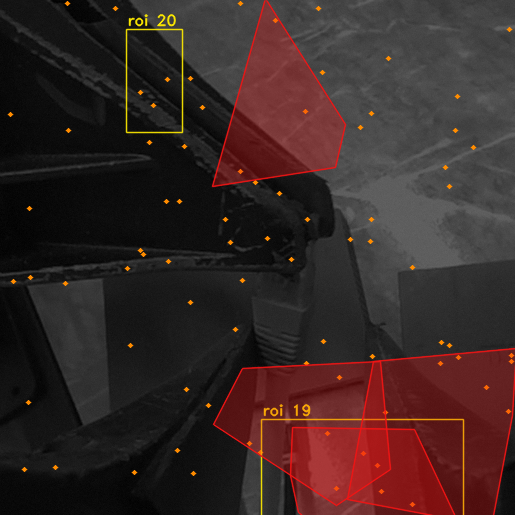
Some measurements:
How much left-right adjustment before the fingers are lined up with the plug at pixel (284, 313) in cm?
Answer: 0.5 to the left
